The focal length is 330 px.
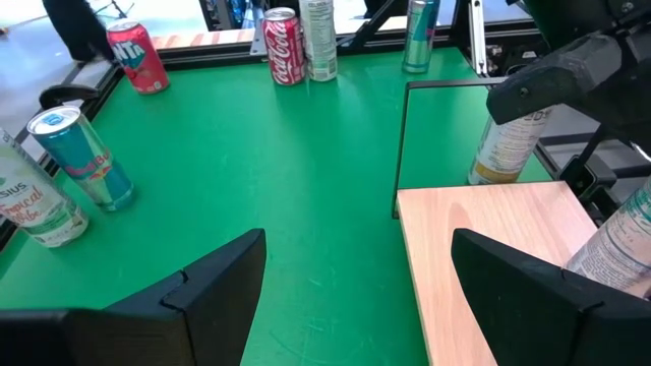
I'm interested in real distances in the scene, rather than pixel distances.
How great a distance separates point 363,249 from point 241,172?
0.214 metres

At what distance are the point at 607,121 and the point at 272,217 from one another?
13.27 inches

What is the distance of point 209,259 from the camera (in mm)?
81

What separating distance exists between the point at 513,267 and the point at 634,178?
6.236 ft

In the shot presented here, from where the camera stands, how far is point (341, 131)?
1.732 ft

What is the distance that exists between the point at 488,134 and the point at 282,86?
395mm

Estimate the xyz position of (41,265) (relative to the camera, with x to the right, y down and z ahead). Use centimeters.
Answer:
(-34.0, 9.4, 38.6)

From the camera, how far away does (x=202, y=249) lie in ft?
1.277

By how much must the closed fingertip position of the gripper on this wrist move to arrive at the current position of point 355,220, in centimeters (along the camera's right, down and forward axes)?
(2.3, 2.2, 29.8)

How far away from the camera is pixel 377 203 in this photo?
424 millimetres

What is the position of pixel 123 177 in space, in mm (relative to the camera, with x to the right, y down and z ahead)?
(-271, -12, 433)

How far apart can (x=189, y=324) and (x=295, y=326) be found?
285 mm

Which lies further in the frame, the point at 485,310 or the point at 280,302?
the point at 280,302

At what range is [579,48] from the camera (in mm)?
155

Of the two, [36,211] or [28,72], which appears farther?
[28,72]

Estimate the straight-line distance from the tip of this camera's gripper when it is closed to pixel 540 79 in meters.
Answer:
0.133

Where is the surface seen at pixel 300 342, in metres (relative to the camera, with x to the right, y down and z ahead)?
(-0.026, 0.148, 0.311)

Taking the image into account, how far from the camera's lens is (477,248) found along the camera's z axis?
3.55 inches

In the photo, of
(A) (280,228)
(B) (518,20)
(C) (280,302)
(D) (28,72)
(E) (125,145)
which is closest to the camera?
(C) (280,302)

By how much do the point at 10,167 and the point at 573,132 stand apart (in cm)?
217.2

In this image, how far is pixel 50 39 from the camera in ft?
10.047

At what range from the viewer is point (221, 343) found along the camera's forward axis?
0.074 m

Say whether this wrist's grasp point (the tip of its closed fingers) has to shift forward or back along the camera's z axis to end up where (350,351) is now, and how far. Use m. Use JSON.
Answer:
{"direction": "forward", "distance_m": 0.195}

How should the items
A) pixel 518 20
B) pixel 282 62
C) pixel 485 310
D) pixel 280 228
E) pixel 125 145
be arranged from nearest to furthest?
1. pixel 485 310
2. pixel 280 228
3. pixel 125 145
4. pixel 282 62
5. pixel 518 20

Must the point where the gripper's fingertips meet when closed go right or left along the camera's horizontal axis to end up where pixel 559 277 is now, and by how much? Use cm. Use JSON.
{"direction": "right", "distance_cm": 4.0}

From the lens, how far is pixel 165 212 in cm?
43.1

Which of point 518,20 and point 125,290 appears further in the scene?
point 518,20
